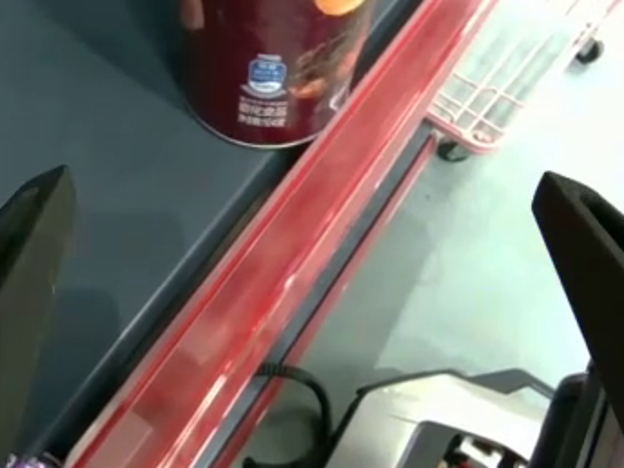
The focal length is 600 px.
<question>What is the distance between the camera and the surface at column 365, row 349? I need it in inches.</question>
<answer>45.6 in</answer>
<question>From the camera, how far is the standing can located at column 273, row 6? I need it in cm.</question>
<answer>16.3 cm</answer>
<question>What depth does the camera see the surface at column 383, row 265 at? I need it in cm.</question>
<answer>124.0 cm</answer>
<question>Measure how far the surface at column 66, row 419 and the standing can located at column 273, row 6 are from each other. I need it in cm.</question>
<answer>13.4 cm</answer>
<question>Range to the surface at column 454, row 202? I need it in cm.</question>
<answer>134.0 cm</answer>
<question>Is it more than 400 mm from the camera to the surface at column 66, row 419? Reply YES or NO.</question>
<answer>NO</answer>
